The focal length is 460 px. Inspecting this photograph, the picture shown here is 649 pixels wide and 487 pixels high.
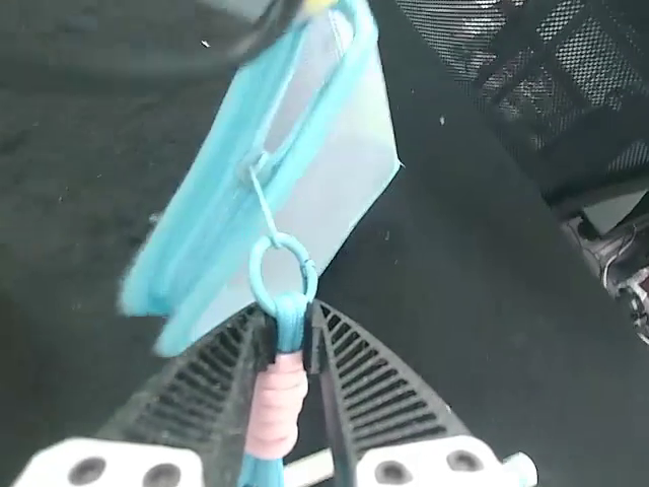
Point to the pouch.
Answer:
[325,152]

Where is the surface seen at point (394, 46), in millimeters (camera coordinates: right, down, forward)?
(83, -209, 503)

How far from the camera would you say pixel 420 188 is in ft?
1.41

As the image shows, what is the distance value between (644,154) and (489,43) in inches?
7.38

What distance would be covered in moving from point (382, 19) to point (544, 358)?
38.7 cm

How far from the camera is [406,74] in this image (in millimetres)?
490

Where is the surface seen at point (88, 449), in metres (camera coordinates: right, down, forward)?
(-0.038, 0.035, 0.076)

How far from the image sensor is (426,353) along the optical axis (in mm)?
357

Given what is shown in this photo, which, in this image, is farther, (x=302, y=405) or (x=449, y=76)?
(x=449, y=76)

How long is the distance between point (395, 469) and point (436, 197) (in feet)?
1.23

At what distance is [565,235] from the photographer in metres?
0.47

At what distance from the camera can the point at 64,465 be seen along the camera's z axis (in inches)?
2.92

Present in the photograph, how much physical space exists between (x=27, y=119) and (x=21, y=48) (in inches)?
2.52

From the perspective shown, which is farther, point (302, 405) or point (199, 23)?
point (199, 23)

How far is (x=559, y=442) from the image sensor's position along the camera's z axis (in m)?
0.37

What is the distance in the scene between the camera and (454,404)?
1.140 feet

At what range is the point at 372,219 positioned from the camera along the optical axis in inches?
15.46
